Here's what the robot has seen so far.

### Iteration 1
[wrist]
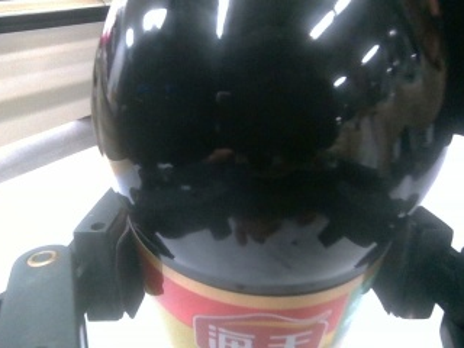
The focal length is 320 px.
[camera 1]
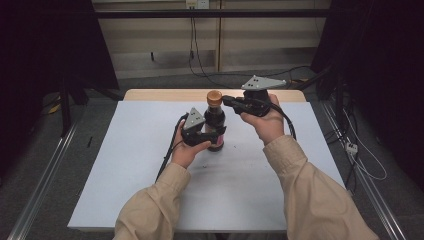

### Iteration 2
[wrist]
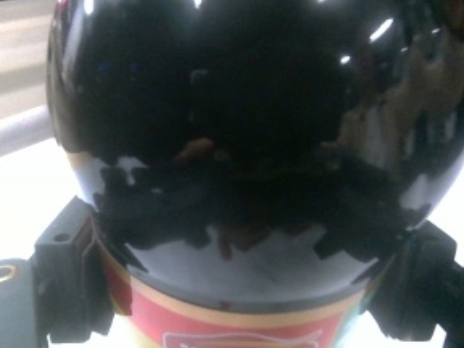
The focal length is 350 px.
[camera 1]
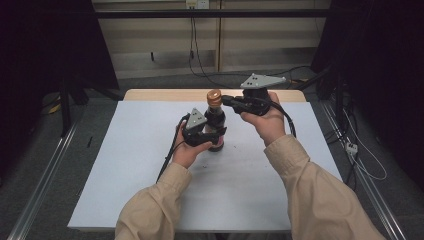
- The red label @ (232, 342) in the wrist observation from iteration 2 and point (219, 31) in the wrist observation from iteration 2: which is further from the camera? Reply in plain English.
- Comparing how far the red label @ (232, 342) in the wrist observation from iteration 2 and point (219, 31) in the wrist observation from iteration 2 are from the camera, the farther is the red label @ (232, 342) in the wrist observation from iteration 2.
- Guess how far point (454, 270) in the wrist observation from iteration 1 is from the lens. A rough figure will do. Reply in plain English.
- Point (454, 270) in the wrist observation from iteration 1 appears at a camera distance of 3 inches.
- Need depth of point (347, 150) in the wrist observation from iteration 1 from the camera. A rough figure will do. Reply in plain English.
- The z-distance from the camera to point (347, 150) in the wrist observation from iteration 1 is 2 inches.
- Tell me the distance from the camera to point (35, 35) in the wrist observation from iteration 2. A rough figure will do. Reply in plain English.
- Point (35, 35) in the wrist observation from iteration 2 has a depth from the camera of 50 inches.
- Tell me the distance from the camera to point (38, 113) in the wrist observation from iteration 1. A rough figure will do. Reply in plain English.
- The distance from the camera to point (38, 113) in the wrist observation from iteration 1 comes out to 51 inches.
